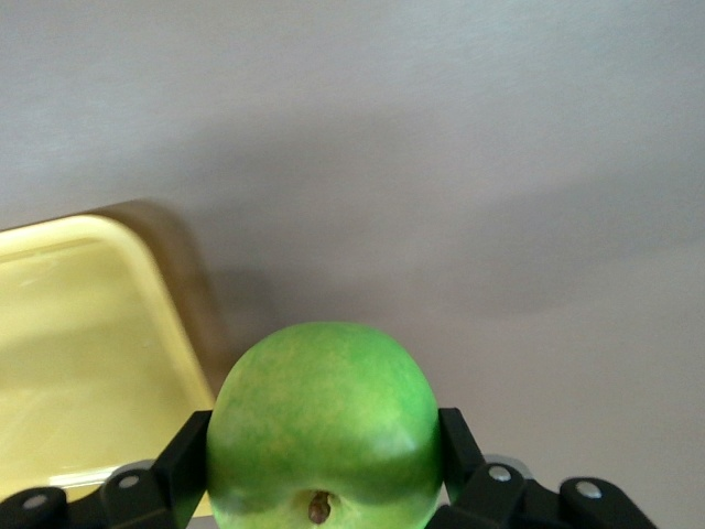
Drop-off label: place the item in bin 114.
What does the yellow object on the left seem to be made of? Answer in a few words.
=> Smooth, shiny plastic
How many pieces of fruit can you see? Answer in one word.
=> One
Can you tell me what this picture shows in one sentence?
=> A green apple sits between the black fingers of a gripper, with a yellow tray to the left on a plain grey surface.
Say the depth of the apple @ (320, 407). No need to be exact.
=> 0.13 m
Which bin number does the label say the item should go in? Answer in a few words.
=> Bin 114
